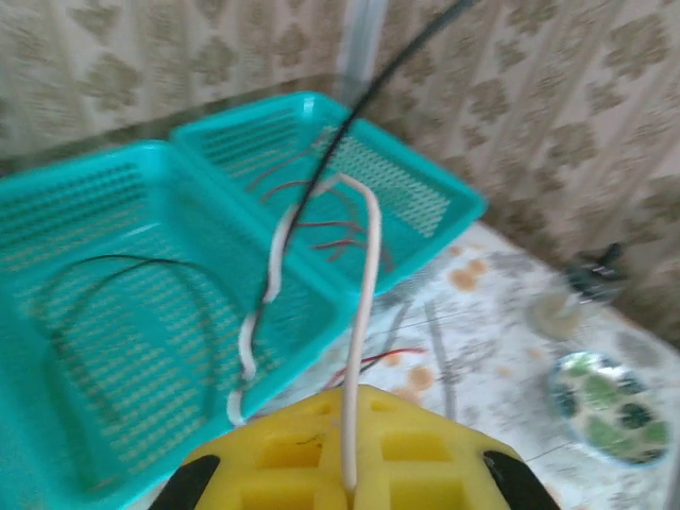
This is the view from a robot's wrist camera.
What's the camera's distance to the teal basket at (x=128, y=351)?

The camera is 42.6 cm from the teal basket at (x=128, y=351).

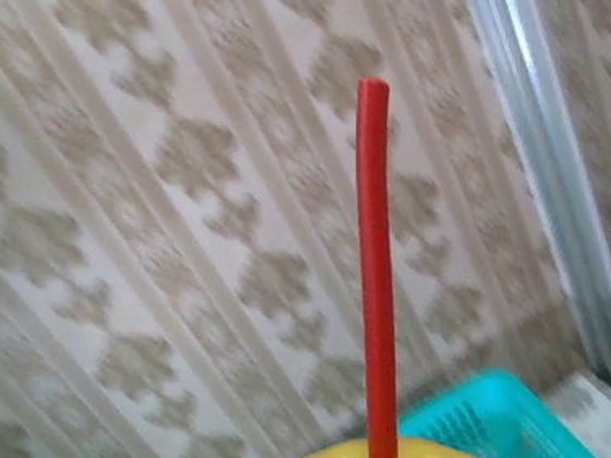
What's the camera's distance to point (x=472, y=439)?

The camera is 63.7 cm from point (x=472, y=439).

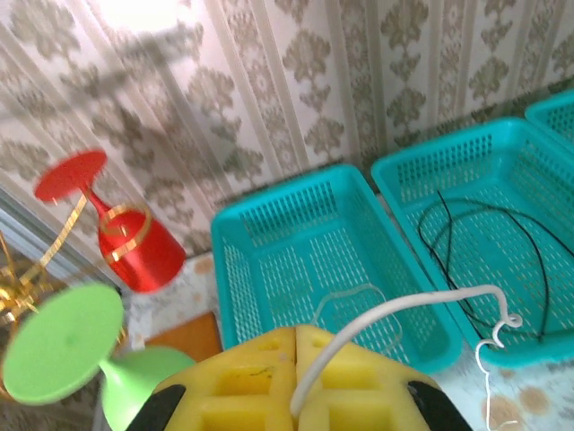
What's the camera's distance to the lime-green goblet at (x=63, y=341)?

The camera is 21.4 cm from the lime-green goblet at (x=63, y=341).

